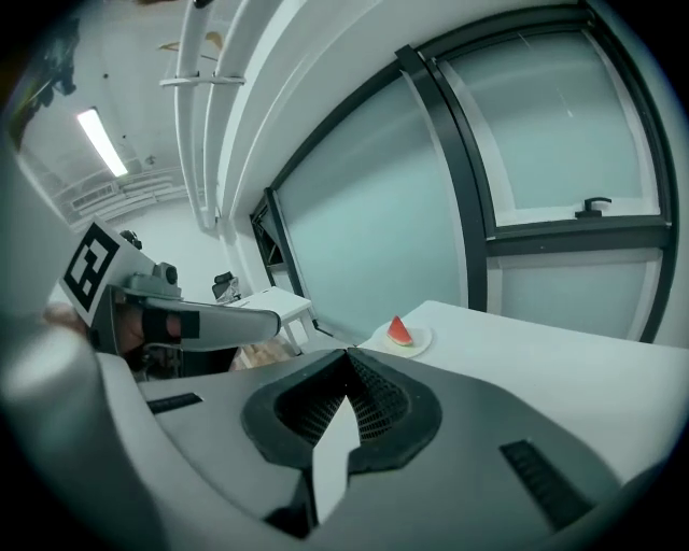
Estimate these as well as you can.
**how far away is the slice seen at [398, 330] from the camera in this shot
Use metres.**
I'd estimate 0.370 m.

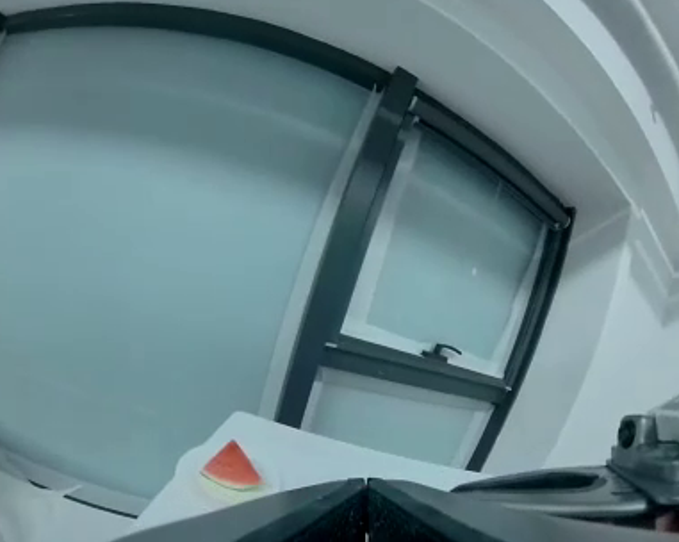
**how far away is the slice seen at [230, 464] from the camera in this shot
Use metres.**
I'd estimate 0.303 m.

